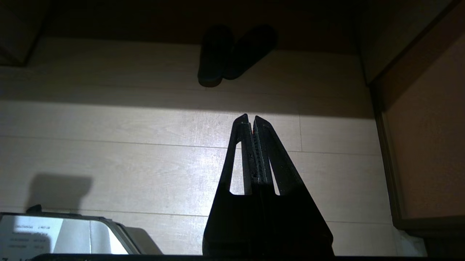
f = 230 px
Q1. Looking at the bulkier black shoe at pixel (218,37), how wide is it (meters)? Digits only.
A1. 0.100

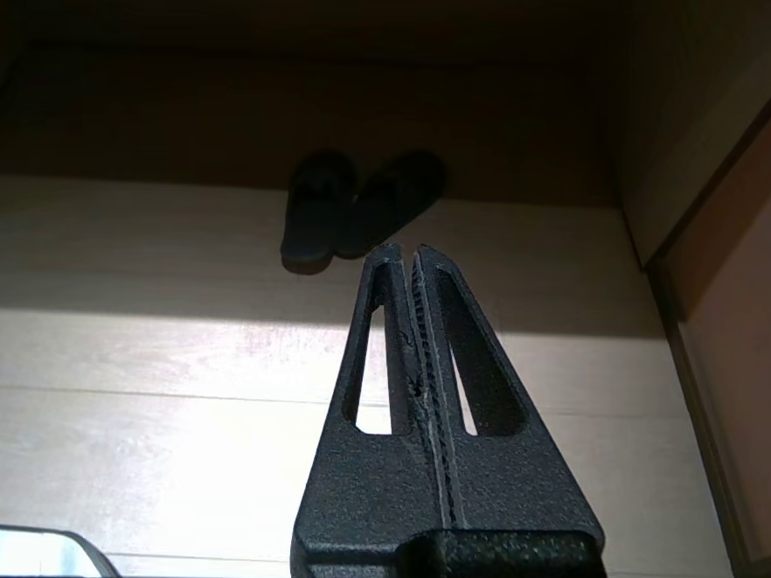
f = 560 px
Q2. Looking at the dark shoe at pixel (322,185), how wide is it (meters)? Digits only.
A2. 0.101

